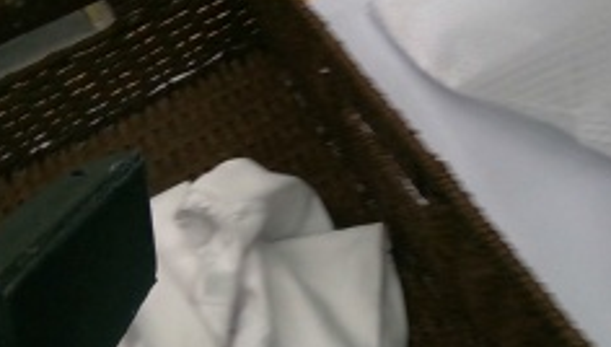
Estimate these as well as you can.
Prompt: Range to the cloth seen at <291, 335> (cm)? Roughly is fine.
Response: roughly 25 cm

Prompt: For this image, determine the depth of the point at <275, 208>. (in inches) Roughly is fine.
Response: roughly 11 in

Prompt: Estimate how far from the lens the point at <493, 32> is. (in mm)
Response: roughly 378 mm

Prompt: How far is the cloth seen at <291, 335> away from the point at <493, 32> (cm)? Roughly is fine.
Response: roughly 25 cm

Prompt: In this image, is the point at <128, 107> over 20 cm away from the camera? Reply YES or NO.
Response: YES

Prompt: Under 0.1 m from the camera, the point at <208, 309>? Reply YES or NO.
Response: NO

